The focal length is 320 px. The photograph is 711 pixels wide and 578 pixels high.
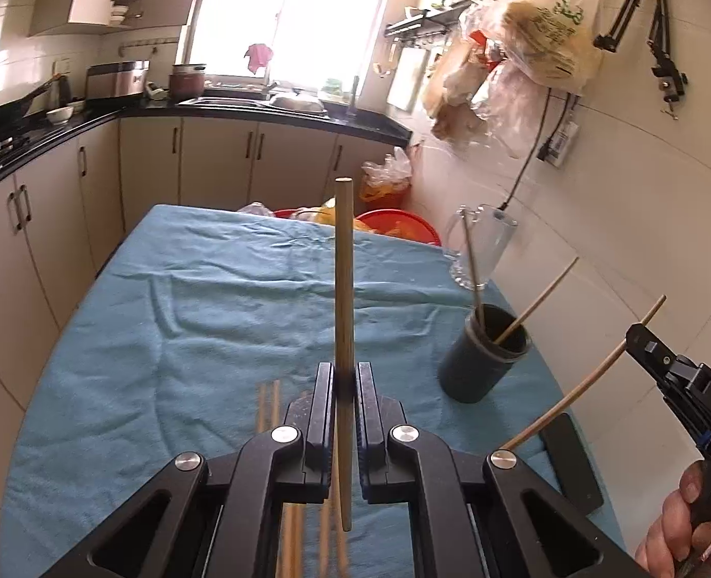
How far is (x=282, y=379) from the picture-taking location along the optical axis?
31.7 cm

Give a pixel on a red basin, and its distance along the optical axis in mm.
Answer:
(389, 222), 1043 mm

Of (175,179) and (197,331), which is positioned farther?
(175,179)

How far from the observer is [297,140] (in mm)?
1311

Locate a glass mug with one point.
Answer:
(484, 246)

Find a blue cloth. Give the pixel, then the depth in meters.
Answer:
[193, 307], 0.354 meters

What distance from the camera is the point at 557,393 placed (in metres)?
0.409

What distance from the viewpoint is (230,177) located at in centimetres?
135.8

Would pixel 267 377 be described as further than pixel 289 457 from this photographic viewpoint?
Yes

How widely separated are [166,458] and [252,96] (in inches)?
73.93

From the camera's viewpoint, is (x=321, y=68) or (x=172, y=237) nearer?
(x=172, y=237)

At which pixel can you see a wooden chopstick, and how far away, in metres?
(343,282), 0.111 metres

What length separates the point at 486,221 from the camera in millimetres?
518

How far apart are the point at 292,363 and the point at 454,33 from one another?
1.355 m

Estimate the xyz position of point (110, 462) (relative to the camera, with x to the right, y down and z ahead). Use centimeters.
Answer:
(-21.1, 15.1, 17.9)

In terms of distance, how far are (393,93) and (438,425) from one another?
5.668 feet

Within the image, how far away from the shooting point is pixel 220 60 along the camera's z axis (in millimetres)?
1439

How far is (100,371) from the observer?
0.239 metres

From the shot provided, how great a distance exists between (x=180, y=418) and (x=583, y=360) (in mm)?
654

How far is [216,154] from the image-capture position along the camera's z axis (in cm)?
127.2

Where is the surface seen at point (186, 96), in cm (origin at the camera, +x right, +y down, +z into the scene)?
(-91.5, -106.2, 131.6)

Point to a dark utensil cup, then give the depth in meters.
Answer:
[484, 355], 0.313 meters
